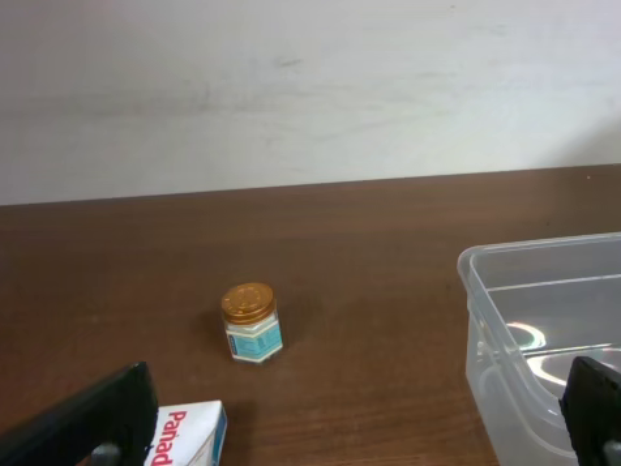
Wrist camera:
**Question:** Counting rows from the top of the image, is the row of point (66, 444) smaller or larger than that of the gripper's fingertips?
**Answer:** Larger.

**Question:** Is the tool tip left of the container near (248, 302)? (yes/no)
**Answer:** No.

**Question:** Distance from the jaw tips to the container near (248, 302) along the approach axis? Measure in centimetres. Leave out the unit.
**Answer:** 18.4

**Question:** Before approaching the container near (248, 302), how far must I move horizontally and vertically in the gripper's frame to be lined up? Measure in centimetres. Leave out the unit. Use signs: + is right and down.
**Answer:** [-8.4, 11.0]

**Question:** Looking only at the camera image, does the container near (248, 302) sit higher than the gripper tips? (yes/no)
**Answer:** Yes.

